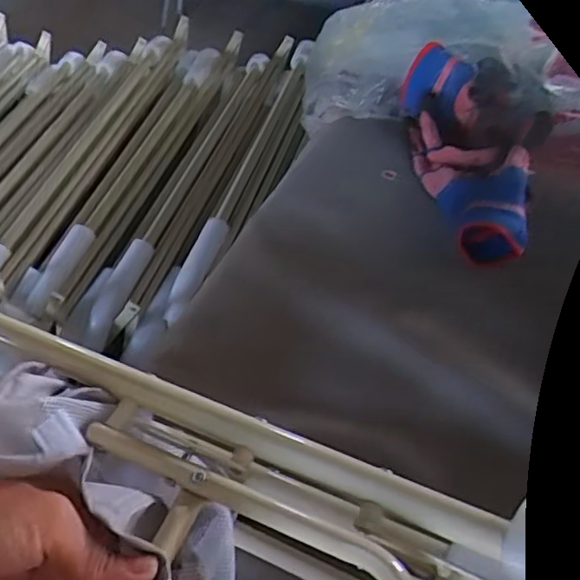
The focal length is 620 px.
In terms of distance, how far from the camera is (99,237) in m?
0.955

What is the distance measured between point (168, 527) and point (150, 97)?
42.94 inches

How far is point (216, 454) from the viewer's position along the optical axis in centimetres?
32.9

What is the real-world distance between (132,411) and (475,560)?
0.642 feet

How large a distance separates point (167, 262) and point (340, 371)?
0.553 m

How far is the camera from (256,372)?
455mm

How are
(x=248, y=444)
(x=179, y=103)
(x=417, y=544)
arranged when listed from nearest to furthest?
(x=417, y=544)
(x=248, y=444)
(x=179, y=103)

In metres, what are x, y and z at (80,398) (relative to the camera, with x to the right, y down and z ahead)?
(-0.116, 0.060, 0.342)

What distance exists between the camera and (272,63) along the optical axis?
1221mm

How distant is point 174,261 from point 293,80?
471 millimetres

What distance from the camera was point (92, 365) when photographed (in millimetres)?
366

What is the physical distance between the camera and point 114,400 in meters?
0.355

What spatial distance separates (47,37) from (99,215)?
24.00 inches

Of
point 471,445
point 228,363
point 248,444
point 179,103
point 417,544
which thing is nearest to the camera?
point 417,544

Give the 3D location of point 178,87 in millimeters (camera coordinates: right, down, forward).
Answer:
(-217, -394, 1206)

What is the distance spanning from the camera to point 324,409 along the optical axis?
0.436m

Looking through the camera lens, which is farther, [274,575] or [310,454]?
[274,575]

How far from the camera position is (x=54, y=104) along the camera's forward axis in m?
1.377

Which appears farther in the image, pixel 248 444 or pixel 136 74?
pixel 136 74

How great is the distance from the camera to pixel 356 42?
780 mm

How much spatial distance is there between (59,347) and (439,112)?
411 millimetres

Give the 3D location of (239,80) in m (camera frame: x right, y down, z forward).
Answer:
(-0.102, -0.422, 1.245)

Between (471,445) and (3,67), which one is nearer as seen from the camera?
(471,445)
